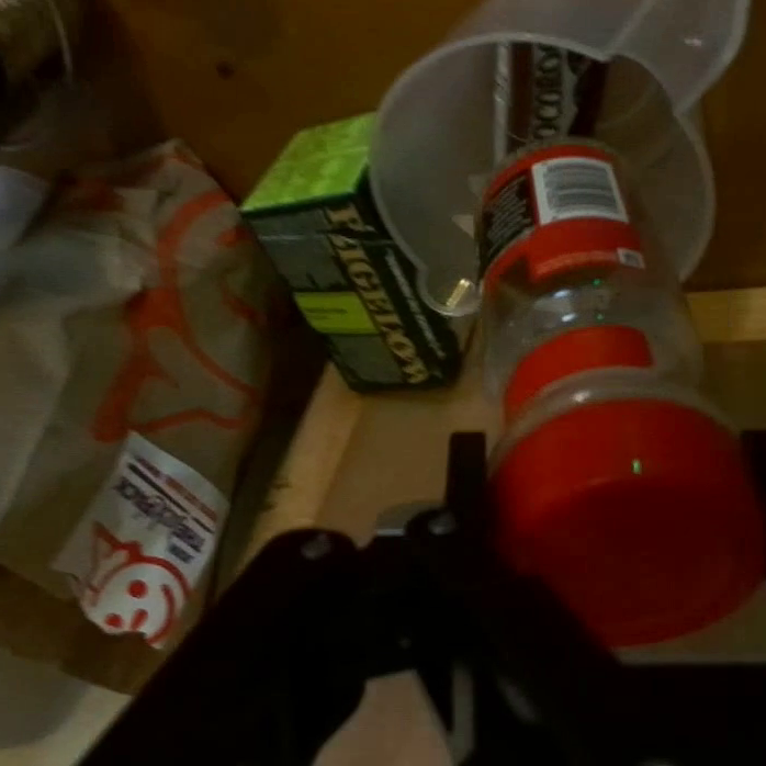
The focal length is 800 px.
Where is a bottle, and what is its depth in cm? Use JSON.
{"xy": [627, 511], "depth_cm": 13.6}
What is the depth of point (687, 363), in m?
0.16
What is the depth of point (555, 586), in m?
0.14
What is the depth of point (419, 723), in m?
0.35
